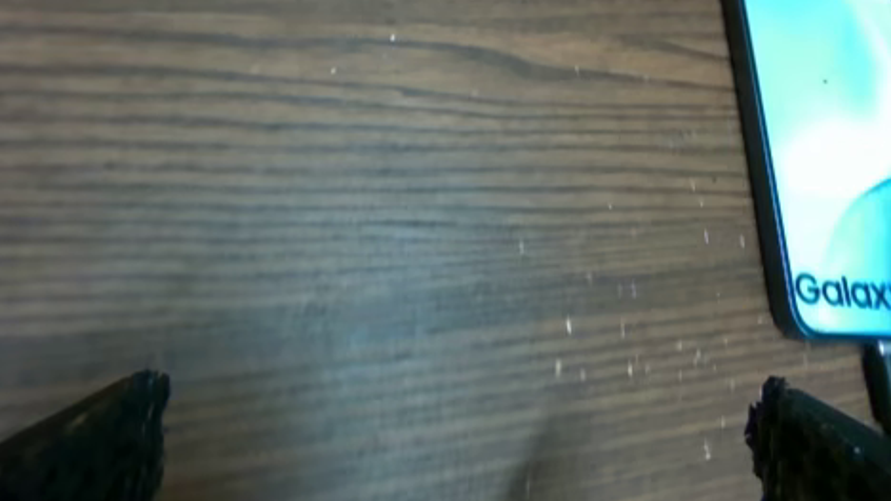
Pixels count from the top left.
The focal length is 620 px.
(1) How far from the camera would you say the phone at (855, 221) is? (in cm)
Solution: 18.9
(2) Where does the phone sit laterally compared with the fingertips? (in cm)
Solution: right: 11.9
